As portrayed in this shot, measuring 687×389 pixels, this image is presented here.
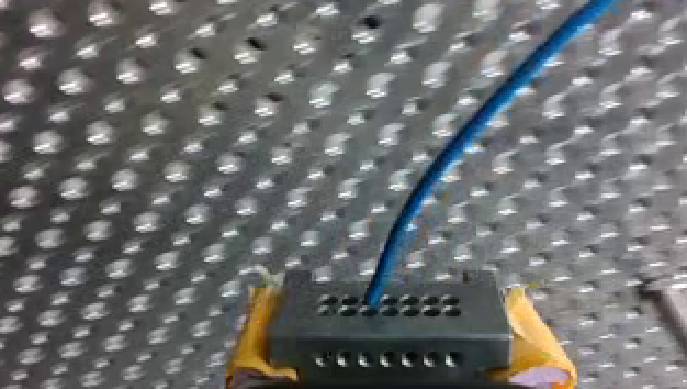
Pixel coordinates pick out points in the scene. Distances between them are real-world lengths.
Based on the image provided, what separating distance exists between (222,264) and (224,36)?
0.319 ft

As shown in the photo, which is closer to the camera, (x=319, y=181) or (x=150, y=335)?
(x=319, y=181)

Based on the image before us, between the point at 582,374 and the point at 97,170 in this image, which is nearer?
the point at 97,170

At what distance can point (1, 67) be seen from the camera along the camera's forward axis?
227 millimetres

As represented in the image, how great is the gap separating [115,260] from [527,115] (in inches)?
6.77

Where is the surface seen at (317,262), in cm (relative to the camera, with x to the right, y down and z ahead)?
(-1.1, 2.8, 27.4)

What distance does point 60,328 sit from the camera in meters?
0.293

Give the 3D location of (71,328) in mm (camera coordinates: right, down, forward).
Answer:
(-118, 58, 293)

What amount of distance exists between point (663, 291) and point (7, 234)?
0.269 metres

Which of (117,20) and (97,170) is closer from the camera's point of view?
(117,20)

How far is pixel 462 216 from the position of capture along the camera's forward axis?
0.261 meters

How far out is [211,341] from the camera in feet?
0.981

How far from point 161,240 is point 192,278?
22 mm

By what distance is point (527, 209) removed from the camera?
10.21 inches

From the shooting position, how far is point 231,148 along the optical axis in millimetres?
244

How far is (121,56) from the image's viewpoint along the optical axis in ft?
0.736

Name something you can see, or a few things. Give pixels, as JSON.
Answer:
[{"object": "blue cable", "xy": [508, 97]}]

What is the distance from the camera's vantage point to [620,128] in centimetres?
23.9
